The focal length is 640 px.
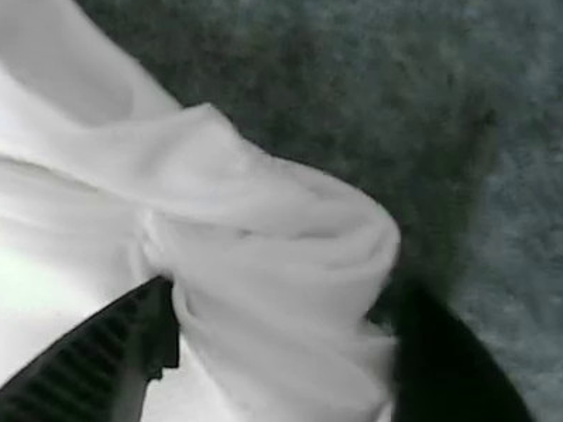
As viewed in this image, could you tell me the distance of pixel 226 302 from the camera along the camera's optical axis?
0.369 ft

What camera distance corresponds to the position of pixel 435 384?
9.6 cm

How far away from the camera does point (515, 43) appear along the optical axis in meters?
0.09

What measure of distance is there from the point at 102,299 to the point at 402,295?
0.188 ft

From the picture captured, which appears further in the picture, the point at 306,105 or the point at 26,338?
the point at 26,338

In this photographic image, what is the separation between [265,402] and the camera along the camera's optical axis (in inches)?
4.45

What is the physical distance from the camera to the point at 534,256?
103 mm

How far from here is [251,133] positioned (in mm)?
105

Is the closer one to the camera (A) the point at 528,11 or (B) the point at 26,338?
(A) the point at 528,11

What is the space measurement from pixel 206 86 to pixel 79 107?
26mm

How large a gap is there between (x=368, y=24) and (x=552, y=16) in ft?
0.08

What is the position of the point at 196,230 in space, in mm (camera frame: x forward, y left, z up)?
(114, 15, -4)

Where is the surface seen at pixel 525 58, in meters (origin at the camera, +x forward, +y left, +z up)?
(0.093, -0.034, 0.021)

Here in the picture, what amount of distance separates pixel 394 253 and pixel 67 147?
0.201 ft

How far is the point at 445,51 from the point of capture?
0.313ft

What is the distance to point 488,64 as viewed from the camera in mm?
95

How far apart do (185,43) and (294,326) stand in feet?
0.17

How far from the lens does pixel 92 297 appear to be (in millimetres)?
124

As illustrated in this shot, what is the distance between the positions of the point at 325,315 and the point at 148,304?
0.03 metres

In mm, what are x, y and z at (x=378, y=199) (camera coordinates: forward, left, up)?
(104, -15, 2)
